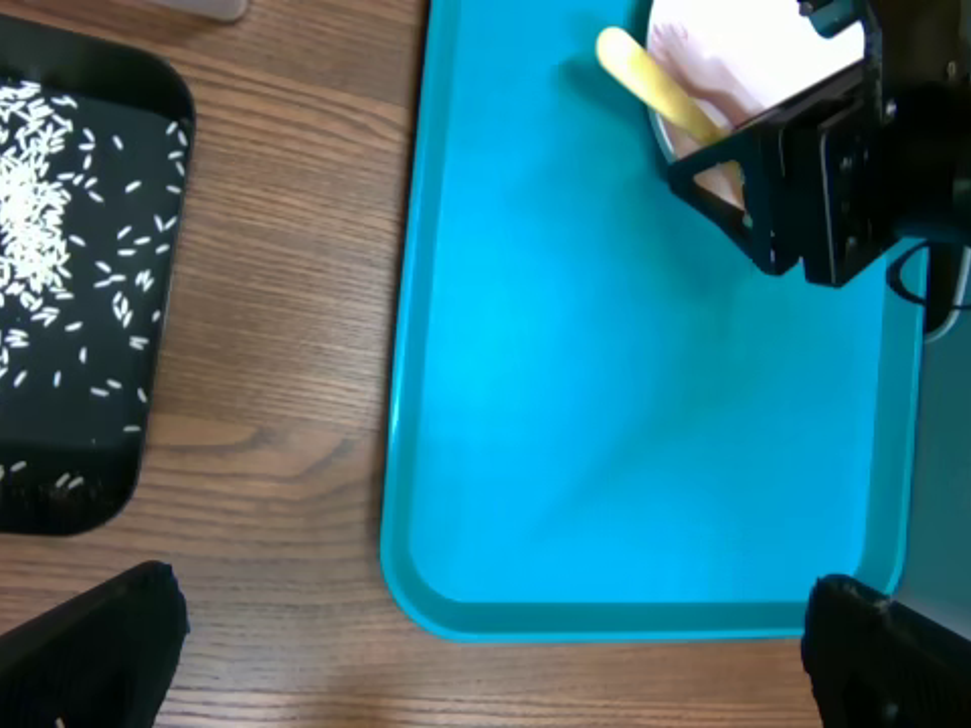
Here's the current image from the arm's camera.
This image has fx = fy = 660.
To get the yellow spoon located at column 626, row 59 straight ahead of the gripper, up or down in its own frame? up
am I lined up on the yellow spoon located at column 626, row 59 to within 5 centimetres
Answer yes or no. no
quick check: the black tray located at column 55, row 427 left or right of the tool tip left
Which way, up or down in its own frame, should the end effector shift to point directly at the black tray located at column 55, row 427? down
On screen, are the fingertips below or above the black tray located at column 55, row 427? below
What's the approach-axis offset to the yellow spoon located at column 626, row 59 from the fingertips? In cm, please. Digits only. 28.2
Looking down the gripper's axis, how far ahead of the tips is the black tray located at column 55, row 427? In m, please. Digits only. 0.162
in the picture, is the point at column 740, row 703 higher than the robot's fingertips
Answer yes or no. no
